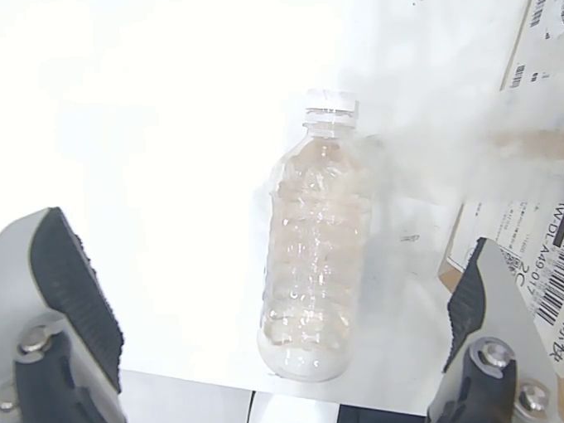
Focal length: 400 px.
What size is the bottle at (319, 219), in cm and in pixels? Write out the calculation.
Real size ≈ 19.4 cm
Edges: (304, 381), (332, 91)
Size in pixels = √((332 − 304)² + (381 − 91)²) = 291 px
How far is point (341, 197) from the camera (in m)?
0.225
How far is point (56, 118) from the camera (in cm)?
28.2
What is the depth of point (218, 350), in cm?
32.1
